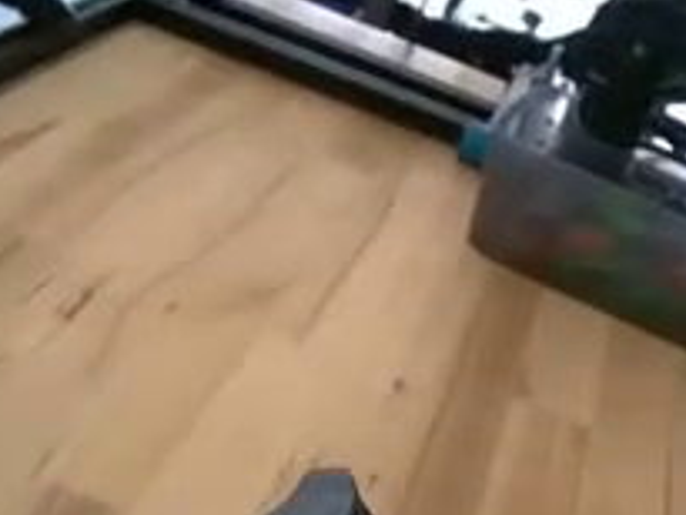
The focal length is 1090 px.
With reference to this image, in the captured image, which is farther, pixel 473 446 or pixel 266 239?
pixel 266 239

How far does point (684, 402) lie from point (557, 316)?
0.315 feet

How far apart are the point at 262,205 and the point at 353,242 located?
0.192 ft

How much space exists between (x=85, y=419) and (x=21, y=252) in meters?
0.126

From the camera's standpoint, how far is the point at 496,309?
642mm

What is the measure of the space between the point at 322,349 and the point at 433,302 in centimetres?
9.5

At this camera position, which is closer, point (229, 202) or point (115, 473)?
point (115, 473)

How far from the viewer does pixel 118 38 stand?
0.831m

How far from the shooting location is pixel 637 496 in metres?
0.520

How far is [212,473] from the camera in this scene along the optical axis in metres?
0.465

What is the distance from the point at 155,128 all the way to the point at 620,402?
343 mm

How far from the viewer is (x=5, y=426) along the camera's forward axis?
0.460 meters

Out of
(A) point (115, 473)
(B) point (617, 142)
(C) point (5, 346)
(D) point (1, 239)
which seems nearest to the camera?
(A) point (115, 473)

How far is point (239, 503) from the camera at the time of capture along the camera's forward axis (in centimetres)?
45.5

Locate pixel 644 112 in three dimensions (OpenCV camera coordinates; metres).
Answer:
(0.212, -0.103, 0.749)

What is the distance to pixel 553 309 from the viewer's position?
0.661m

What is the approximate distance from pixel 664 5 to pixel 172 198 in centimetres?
34.5

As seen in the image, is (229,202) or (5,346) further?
(229,202)

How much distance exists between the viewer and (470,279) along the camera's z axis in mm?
665

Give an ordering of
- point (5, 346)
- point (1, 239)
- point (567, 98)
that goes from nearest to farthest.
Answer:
point (5, 346) < point (1, 239) < point (567, 98)

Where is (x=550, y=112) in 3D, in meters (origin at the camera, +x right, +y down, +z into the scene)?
(0.161, -0.112, 0.833)

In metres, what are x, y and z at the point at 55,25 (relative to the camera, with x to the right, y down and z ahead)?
(-0.187, -0.154, 0.779)

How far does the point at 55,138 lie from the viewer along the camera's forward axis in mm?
679
